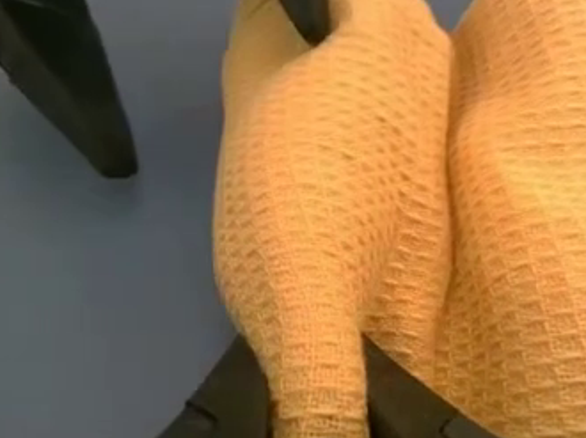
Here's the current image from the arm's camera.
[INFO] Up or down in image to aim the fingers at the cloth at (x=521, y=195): up
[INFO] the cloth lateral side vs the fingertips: right
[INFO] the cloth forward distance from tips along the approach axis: 0.01m
